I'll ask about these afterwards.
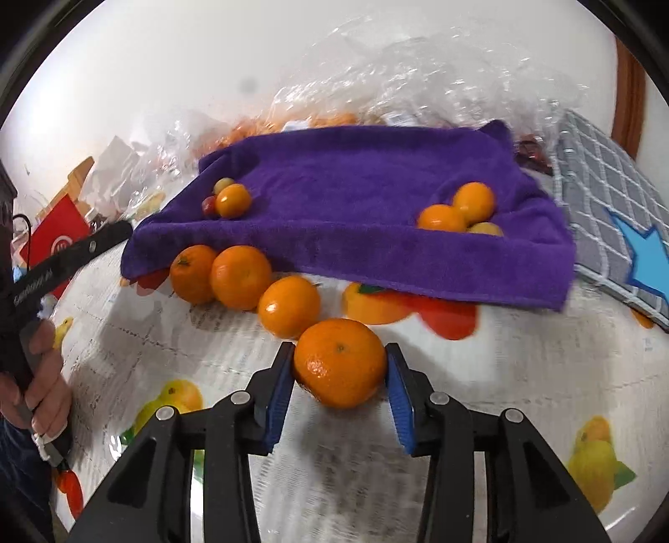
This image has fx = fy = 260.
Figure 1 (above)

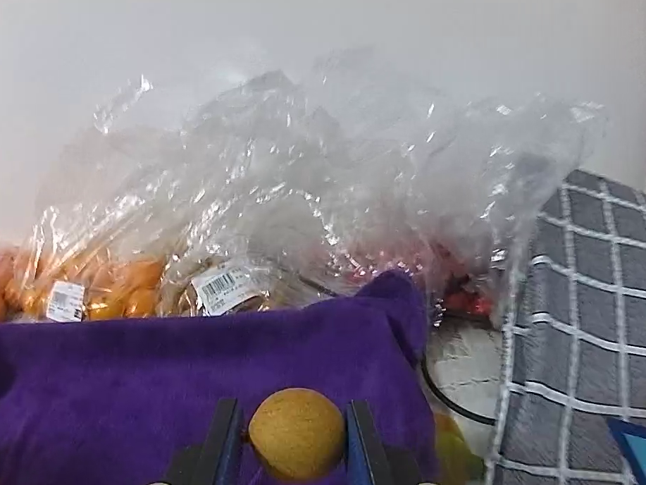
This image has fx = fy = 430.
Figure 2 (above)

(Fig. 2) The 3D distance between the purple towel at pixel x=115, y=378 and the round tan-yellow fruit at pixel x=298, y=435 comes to 9.3 inches.
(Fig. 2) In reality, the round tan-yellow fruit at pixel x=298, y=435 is 1.0 inches wide.
